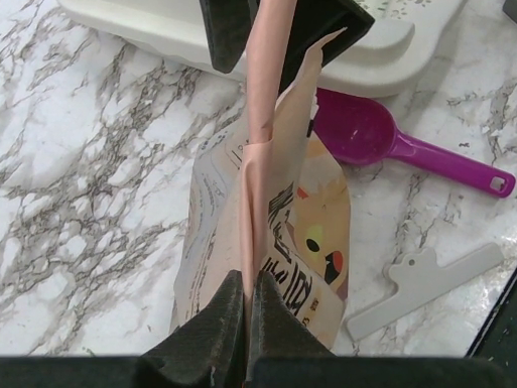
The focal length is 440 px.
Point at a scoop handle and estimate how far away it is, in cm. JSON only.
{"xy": [415, 152], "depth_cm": 38.1}
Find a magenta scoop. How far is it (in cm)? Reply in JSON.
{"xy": [359, 134], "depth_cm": 41.4}
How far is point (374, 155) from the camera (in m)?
0.397
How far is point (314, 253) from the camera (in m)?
0.301
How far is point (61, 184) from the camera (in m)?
0.461
